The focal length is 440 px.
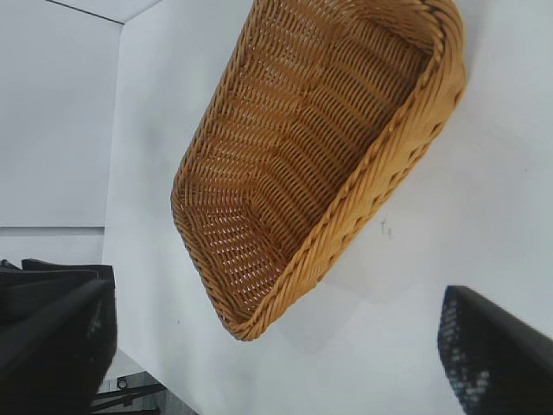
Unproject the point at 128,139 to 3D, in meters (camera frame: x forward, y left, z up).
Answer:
(0.744, 0.252, 0.097)

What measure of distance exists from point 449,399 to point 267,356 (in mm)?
189

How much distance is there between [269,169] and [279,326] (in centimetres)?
15.7

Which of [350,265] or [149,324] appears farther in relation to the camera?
[149,324]

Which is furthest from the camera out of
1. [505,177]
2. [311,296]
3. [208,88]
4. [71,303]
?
[208,88]

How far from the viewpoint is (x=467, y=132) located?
0.307 meters

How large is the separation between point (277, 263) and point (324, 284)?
52mm

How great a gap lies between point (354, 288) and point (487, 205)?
5.04 inches

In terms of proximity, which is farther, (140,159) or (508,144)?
(140,159)

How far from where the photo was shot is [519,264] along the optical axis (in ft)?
0.916

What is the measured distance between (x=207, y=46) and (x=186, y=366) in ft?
1.334

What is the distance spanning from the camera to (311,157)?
0.413 m

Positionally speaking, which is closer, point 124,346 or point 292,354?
point 292,354

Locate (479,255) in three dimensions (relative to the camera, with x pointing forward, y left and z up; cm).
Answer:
(29.4, -13.2, -3.8)

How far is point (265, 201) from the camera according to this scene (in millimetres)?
453

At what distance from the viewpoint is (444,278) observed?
0.314 metres

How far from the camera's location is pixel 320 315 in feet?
1.298

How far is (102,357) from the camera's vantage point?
11.2cm

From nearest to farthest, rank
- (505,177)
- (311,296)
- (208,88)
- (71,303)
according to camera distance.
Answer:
(71,303), (505,177), (311,296), (208,88)

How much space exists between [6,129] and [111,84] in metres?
0.196

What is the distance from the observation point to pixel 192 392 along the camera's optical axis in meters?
0.537

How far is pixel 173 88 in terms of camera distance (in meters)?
0.638

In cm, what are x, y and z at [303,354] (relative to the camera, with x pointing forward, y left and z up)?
(40.6, -2.2, -14.4)
